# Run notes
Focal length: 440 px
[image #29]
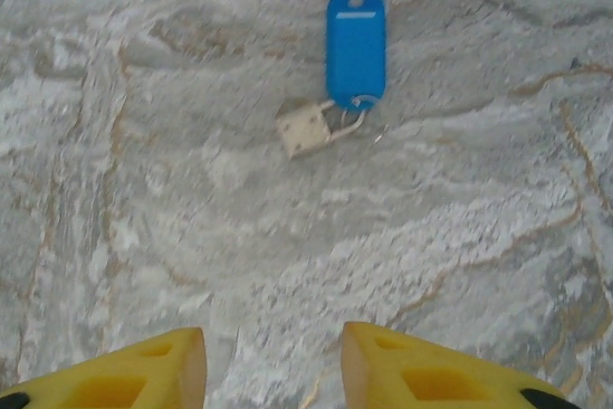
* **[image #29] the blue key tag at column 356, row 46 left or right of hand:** right
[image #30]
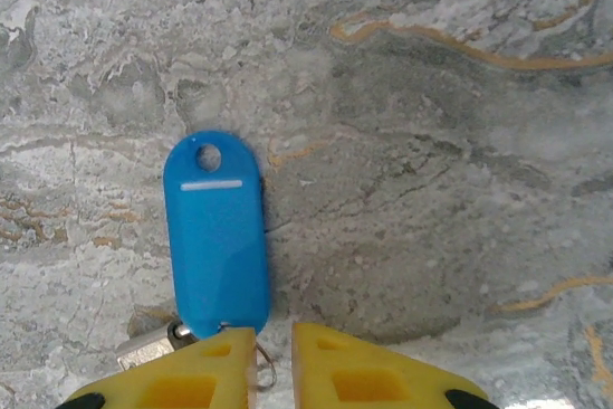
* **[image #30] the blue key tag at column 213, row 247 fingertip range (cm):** 2.5
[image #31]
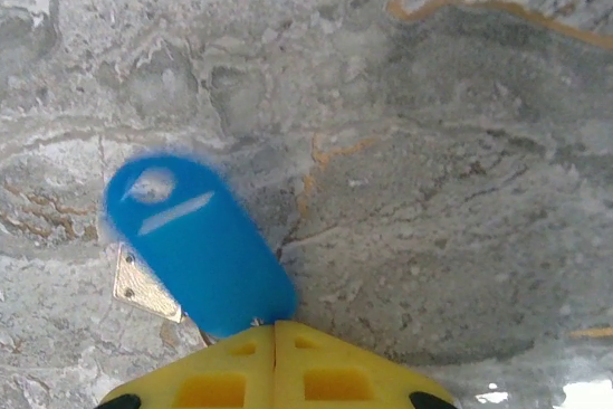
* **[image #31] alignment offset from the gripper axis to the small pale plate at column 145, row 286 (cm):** left by 3.1, up by 0.3
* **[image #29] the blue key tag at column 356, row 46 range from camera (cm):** 16.3
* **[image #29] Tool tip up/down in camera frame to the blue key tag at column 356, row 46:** up
